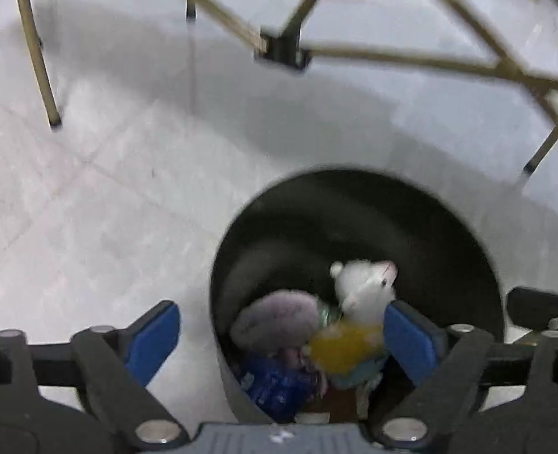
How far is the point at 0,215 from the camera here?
0.563 meters

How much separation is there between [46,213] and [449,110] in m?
0.784

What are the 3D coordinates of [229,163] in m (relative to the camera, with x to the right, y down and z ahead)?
(-0.080, -0.100, 0.666)

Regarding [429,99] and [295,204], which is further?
[429,99]

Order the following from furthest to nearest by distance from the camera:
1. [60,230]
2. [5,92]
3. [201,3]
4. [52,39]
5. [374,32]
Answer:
1. [374,32]
2. [52,39]
3. [5,92]
4. [60,230]
5. [201,3]

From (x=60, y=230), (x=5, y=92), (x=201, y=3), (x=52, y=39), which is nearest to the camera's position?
(x=201, y=3)

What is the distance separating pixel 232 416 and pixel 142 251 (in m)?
0.254

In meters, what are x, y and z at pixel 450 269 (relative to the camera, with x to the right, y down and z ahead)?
(0.150, 0.039, 0.349)

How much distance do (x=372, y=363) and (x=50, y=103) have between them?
63.1 centimetres

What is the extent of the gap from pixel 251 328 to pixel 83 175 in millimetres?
380

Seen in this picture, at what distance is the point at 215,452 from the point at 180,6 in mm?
1040

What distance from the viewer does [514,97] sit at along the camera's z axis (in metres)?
0.880

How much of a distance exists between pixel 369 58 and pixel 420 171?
0.431 m

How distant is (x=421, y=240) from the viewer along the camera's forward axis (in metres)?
0.369

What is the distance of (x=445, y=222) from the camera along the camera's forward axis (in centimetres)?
33.3

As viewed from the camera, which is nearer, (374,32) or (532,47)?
(374,32)

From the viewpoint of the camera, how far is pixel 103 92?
72.1cm

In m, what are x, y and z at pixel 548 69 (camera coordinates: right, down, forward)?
(0.803, -0.459, 1.003)

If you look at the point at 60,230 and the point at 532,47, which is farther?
the point at 532,47

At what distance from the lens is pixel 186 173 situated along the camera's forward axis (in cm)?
64.6

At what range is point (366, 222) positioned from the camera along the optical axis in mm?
392

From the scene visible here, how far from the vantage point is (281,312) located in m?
0.450

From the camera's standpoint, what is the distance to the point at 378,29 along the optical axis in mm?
941
